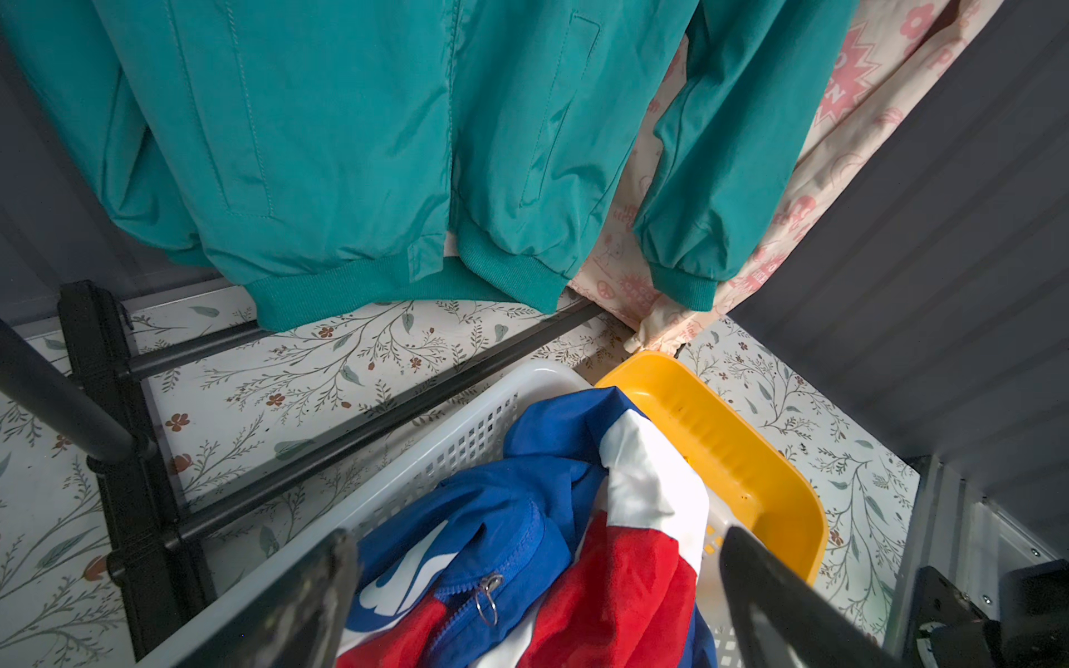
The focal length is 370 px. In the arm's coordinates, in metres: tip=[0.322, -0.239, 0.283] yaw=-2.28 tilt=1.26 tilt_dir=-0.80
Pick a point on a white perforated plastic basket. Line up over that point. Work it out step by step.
White perforated plastic basket: at (462, 443)
Where the gripper would land: (466, 639)
Error right in the image ≈ -0.014 m
Error up in the image ≈ 0.122 m
Image right, in the arm's axes = (cos(yaw), sin(yaw)) = (cos(-2.28), sin(-2.28)) = (-0.651, -0.759)
Image up, in the arm's axes = (-sin(yaw), cos(yaw)) = (0.759, -0.651)
Move = error right × image right + error up × image up = -0.014 × (-0.651, -0.759) + 0.122 × (0.759, -0.651) = (0.102, -0.069) m
Target = tip + move = (0.322, -0.239) + (0.102, -0.069) = (0.424, -0.308) m
Length of the move = √(0.102² + (-0.069)²) = 0.123 m
Lined up already (within 0.02 m)? 0.123 ≥ 0.02, so no
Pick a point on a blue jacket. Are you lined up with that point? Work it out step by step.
Blue jacket: at (287, 137)
Where the gripper would land: (466, 639)
Error right in the image ≈ -0.135 m
Error up in the image ≈ 0.181 m
Image right, in the arm's axes = (cos(yaw), sin(yaw)) = (cos(-2.28), sin(-2.28)) = (-0.651, -0.759)
Image up, in the arm's axes = (-sin(yaw), cos(yaw)) = (0.759, -0.651)
Move = error right × image right + error up × image up = -0.135 × (-0.651, -0.759) + 0.181 × (0.759, -0.651) = (0.225, -0.015) m
Target = tip + move = (0.322, -0.239) + (0.225, -0.015) = (0.547, -0.254) m
Length of the move = √(0.225² + (-0.015)²) = 0.225 m
Lined up (within 0.02 m)? 0.225 ≥ 0.02, so no
